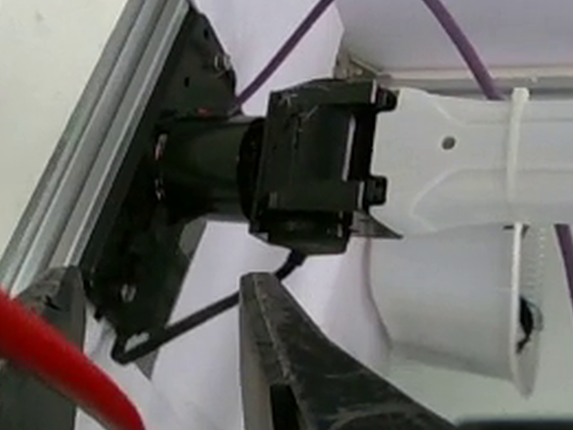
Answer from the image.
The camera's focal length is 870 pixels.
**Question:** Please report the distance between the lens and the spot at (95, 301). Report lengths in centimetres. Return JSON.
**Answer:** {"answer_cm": 45.7}

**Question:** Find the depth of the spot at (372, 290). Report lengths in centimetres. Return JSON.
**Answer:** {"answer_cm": 92.8}

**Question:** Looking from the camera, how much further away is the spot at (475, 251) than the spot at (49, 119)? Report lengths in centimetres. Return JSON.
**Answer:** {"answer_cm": 44.0}

